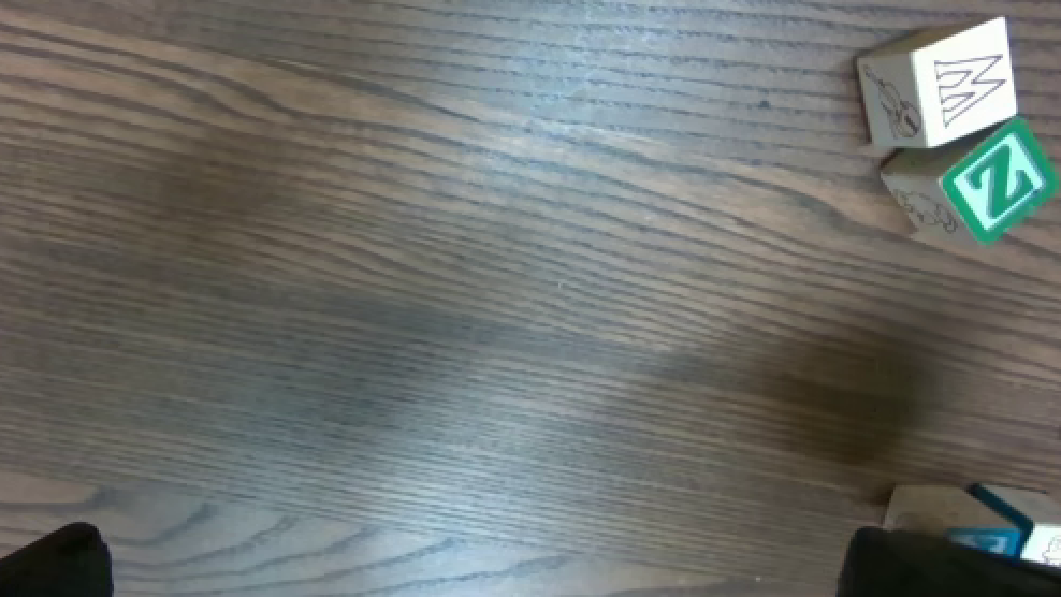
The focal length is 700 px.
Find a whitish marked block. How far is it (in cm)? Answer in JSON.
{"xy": [937, 78], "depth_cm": 20.6}
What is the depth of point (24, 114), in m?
0.221
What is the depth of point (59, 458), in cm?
25.6
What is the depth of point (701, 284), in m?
0.252
